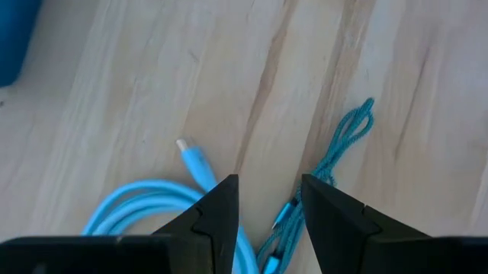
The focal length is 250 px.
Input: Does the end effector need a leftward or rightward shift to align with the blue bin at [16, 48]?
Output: Hmm, left.
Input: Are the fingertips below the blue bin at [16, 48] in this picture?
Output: Yes.
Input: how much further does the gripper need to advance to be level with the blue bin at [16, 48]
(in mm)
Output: Looks like 95 mm.
